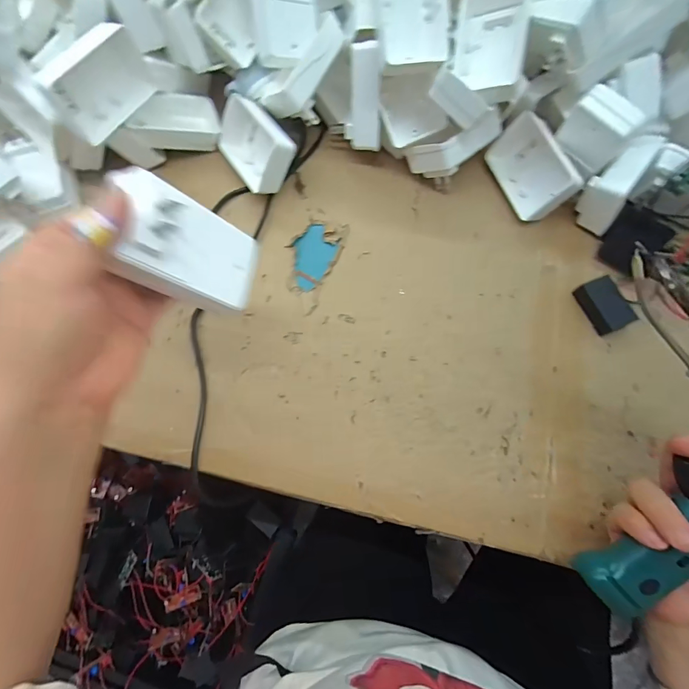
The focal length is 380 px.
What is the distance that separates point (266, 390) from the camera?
0.329m

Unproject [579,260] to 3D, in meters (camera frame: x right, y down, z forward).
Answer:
(0.227, -0.081, 0.368)

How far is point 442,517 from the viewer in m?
0.298

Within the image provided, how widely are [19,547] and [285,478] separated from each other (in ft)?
0.540

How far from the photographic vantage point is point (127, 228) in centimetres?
19.0

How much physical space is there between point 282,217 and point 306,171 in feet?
0.216

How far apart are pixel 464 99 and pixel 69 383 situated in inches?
13.74

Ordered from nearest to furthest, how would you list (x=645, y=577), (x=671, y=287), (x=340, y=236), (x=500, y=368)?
(x=671, y=287), (x=645, y=577), (x=500, y=368), (x=340, y=236)

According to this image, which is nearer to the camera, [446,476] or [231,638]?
[446,476]

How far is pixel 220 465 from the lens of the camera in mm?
308

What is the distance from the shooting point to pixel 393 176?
404 millimetres

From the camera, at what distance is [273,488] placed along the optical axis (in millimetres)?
303

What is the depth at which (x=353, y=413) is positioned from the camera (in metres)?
0.323

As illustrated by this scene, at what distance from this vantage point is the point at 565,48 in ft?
1.054

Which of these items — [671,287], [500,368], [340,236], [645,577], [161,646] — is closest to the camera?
[671,287]

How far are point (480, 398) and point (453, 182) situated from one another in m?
0.225

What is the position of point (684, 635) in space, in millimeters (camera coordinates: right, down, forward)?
(223, 191, 250)

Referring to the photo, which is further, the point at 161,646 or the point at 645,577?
the point at 161,646

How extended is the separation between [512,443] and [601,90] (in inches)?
12.17

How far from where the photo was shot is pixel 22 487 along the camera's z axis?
178 mm

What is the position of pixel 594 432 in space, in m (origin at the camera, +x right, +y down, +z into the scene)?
(0.211, 0.074, 0.321)

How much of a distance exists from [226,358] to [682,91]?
464 mm

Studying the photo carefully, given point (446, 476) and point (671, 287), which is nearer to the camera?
point (671, 287)
